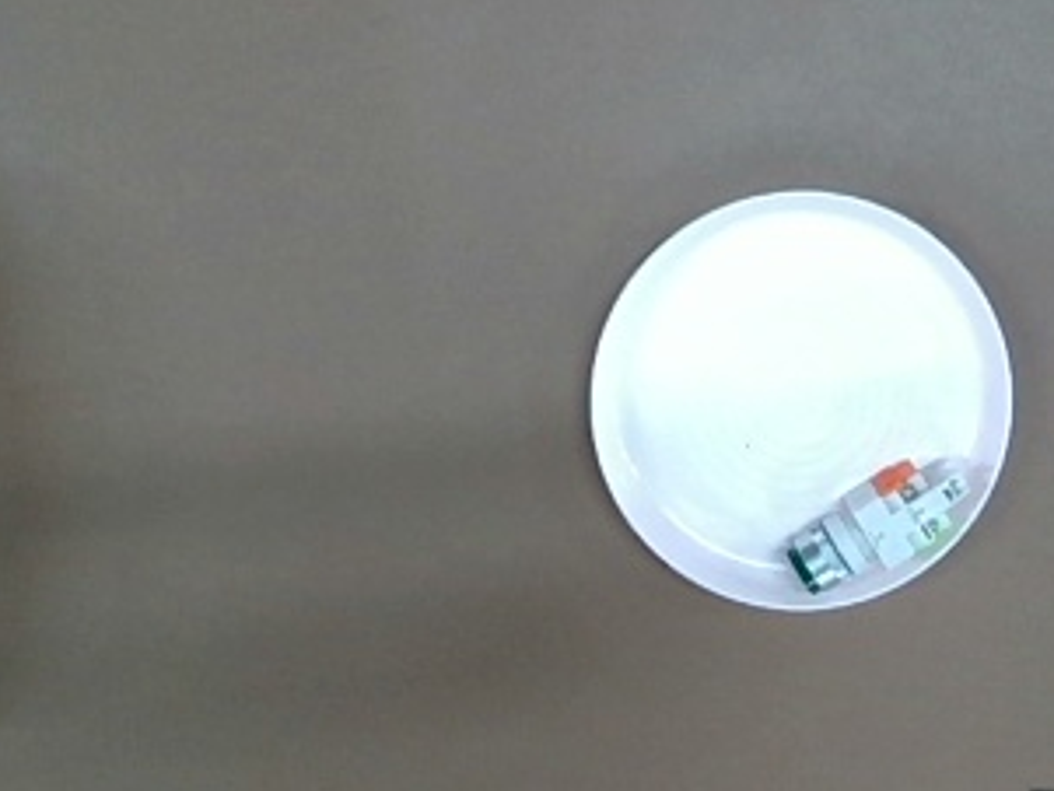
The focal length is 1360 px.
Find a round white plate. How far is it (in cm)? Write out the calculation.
Position in the image: (744, 355)
Opposite edges: (590, 402), (1010, 402)
Size in pixels = 1010 - 590 = 420 px
Physical size: about 18.5 cm
Distance = focal length * physical size / size in pixels = 1360 * 18.5 / 420 = 59.9 cm
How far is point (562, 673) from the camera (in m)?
0.62
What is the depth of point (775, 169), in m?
0.60
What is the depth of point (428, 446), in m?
0.61
